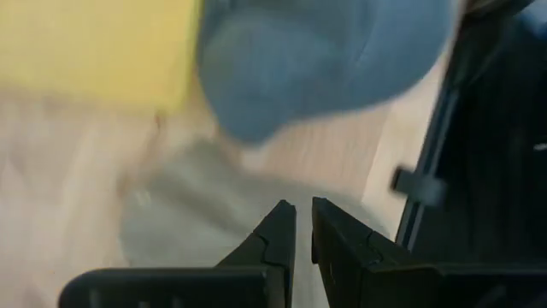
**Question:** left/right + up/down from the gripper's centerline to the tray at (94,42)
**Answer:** Left: 5.9 inches and up: 2.6 inches.

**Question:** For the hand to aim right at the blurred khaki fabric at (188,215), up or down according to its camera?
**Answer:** Down.

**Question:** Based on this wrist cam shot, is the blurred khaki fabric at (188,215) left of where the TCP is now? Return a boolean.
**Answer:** True

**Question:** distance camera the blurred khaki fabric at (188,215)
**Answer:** 9.0 inches.

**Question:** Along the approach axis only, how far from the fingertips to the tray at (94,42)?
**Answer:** 5.2 inches.

